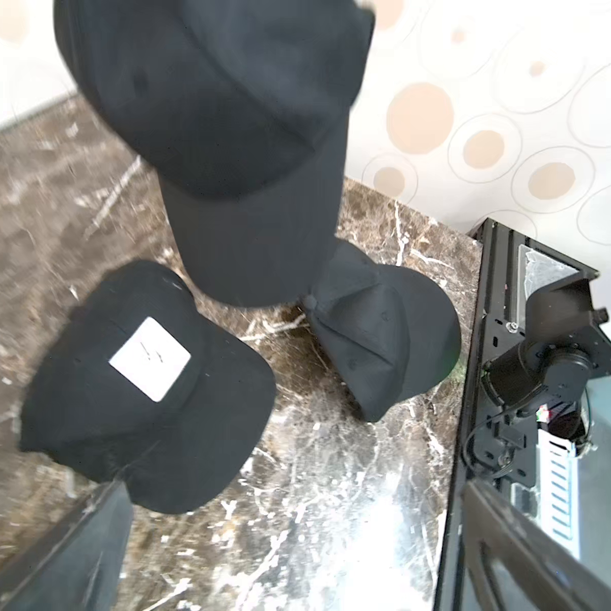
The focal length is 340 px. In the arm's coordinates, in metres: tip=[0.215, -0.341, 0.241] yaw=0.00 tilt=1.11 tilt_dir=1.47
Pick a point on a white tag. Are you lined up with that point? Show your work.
White tag: at (151, 359)
Spot straight below the gripper: (239, 548)
Error right in the image ≈ -0.087 m
Error up in the image ≈ 0.120 m
Image right, in the arm's axes = (cos(yaw), sin(yaw)) = (cos(0.00), sin(0.00)) = (1.000, 0.000)
Image up, in the arm's axes = (-sin(yaw), cos(yaw)) = (0.000, 1.000)
Move = error right × image right + error up × image up = -0.087 × (1.000, 0.000) + 0.120 × (0.000, 1.000) = (-0.087, 0.120) m
Target = tip + move = (0.215, -0.341) + (-0.087, 0.120) = (0.128, -0.221) m
Distance to move = √((-0.087)² + 0.120²) = 0.148 m
Lined up (within 0.02 m)? 0.148 ≥ 0.02, so no
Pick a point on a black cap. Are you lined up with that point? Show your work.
Black cap: at (148, 406)
Spot straight below the gripper: (239, 548)
Error right in the image ≈ -0.084 m
Error up in the image ≈ 0.088 m
Image right, in the arm's axes = (cos(yaw), sin(yaw)) = (cos(0.00), sin(0.00)) = (1.000, 0.000)
Image up, in the arm's axes = (-sin(yaw), cos(yaw)) = (0.000, 1.000)
Move = error right × image right + error up × image up = -0.084 × (1.000, 0.000) + 0.088 × (0.000, 1.000) = (-0.084, 0.088) m
Target = tip + move = (0.215, -0.341) + (-0.084, 0.088) = (0.131, -0.253) m
Distance to move = √((-0.084)² + 0.088²) = 0.122 m
Lined up (within 0.02 m)? 0.122 ≥ 0.02, so no
